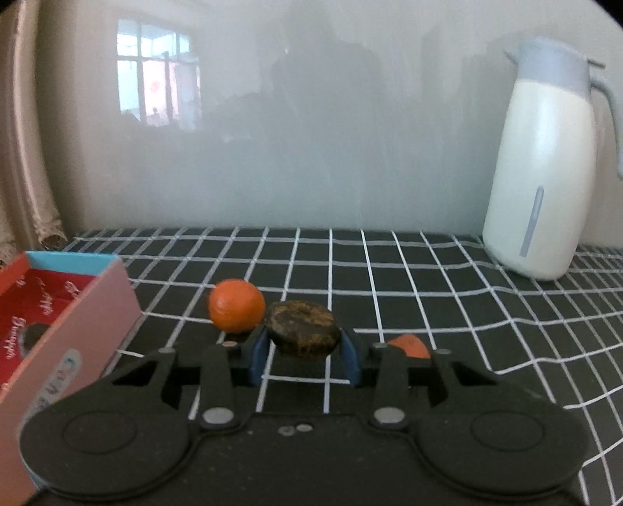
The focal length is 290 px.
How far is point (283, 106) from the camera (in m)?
0.31
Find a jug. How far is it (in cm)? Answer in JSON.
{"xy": [541, 171], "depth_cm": 20.4}
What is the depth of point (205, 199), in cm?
38.2
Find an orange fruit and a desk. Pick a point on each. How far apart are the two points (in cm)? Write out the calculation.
Orange fruit: at (236, 305), depth ≈ 19.1 cm
Desk: at (389, 273), depth ≈ 27.4 cm
Gap in the image plane ≈ 13.0 cm
Depth gap = 27.4 − 19.1 = 8.3 cm
Straight-line distance = √(gap in the image plane² + depth gap²) = √(13.0² + 8.3²) = 15.4 cm
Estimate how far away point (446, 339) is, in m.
0.20
